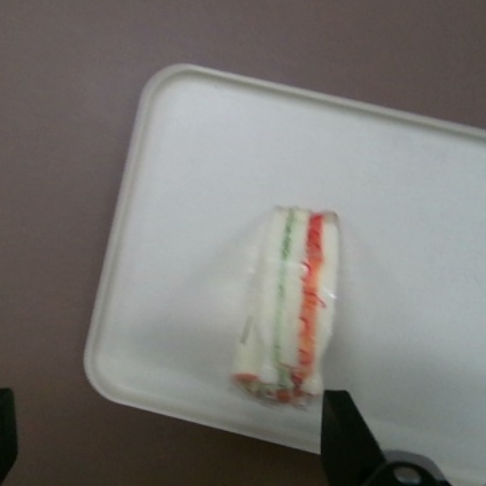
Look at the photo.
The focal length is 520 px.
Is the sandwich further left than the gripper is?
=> No.
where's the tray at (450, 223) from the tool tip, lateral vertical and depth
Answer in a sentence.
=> It needs 193 millimeters right, 19 millimeters up and 231 millimeters forward.
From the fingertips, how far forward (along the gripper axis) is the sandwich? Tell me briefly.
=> The sandwich: 199 millimeters.
